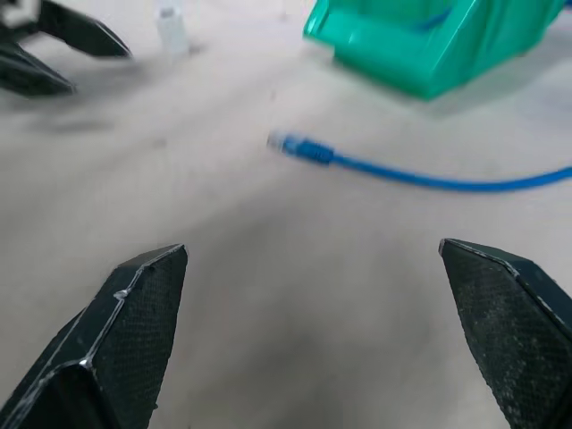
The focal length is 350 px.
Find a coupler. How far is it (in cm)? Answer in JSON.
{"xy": [172, 27], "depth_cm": 29.0}
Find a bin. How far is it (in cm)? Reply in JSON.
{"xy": [402, 63], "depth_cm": 22.7}
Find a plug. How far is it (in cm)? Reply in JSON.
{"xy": [299, 147], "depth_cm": 19.6}
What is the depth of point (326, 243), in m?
0.147
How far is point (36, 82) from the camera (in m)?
0.232
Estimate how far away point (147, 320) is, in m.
0.073
